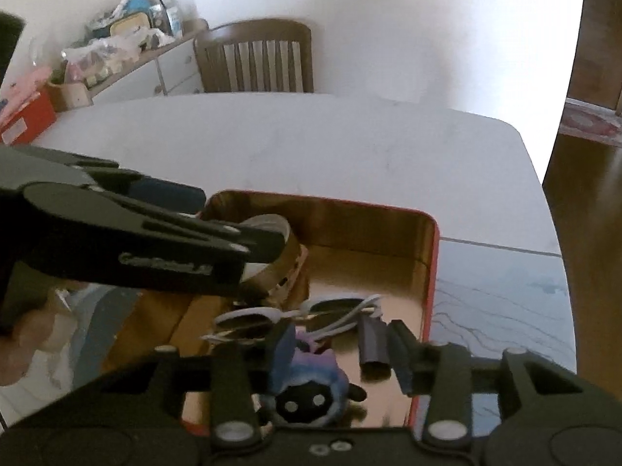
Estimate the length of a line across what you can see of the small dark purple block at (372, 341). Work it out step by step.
True span: about 4.5 cm
Endpoints: (370, 314), (377, 381)
Apparent span = sqrt((377 - 370)^2 + (381 - 314)^2) = 67 px
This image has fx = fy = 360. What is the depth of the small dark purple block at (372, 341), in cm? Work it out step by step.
Depth = focal length * true span / apparent span = 360 * 4.5 / 67 = 24.2 cm
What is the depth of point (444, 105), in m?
1.125
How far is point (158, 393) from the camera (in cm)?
6.6
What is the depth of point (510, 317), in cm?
25.4
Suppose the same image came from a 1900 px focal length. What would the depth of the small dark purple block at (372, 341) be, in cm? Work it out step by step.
Depth = focal length * true span / apparent span = 1900 * 4.5 / 67 = 127.6 cm
